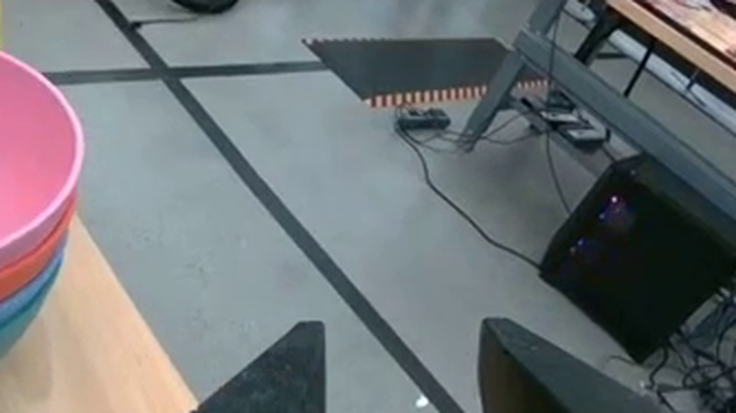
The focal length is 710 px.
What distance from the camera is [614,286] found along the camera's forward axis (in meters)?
2.29

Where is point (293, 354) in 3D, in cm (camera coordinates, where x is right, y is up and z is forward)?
(-1.0, -1.9, 9.0)

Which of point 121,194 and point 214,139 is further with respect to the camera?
point 214,139

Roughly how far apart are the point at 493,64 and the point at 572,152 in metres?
1.03

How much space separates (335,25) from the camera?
3286mm

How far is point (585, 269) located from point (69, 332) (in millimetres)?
2143

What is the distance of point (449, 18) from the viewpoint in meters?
3.97

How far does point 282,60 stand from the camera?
2.83 meters

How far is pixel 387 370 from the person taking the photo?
5.988ft

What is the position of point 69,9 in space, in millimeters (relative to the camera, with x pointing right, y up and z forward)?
(-1058, 694, 2466)

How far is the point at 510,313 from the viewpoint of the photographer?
2219 mm

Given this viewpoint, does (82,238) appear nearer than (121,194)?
Yes

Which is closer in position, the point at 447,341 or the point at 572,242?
the point at 447,341

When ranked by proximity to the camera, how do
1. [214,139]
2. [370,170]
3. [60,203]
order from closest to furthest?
[60,203] → [214,139] → [370,170]

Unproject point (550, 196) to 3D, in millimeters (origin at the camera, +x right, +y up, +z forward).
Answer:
(723, 37, 2886)

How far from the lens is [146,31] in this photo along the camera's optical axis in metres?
2.57

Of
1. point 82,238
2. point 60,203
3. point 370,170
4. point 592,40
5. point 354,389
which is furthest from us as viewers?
point 592,40

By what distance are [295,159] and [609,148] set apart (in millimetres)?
1286

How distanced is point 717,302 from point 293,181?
135.9cm

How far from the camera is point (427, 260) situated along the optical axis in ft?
7.37

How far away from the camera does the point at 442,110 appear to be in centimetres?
306.3

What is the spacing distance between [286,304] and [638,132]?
1.34 metres

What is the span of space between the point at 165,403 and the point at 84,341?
57 millimetres
